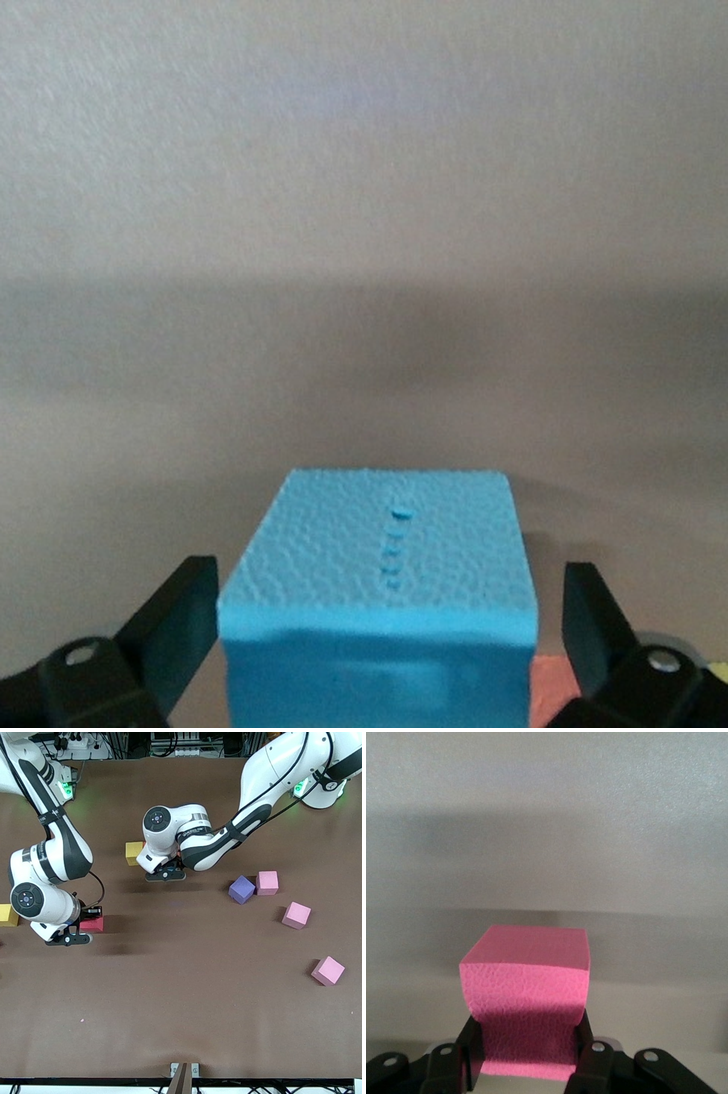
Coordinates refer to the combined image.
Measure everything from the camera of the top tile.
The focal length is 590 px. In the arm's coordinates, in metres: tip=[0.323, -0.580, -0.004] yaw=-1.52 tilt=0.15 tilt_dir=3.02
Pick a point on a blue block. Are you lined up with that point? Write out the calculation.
Blue block: pixel (381, 585)
Going straight down, the gripper lands at: (393, 584)
Error right in the image: about 0.004 m
Error up in the image: about 0.035 m
Image right, in the arm's axes = (cos(yaw), sin(yaw)) = (cos(-1.52), sin(-1.52)) = (0.051, -0.999)
Image up, in the arm's axes = (-sin(yaw), cos(yaw)) = (0.999, 0.051)
Move = error right * image right + error up * image up = 0.004 * (0.051, -0.999) + 0.035 * (0.999, 0.051) = (0.035, -0.002) m
Goal = tip + move = (0.323, -0.580) + (0.035, -0.002) = (0.358, -0.582) m
Distance to move = sqrt(0.035^2 + (-0.002)^2) = 0.035 m
Lined up (within 0.02 m)? 0.035 >= 0.02, so no
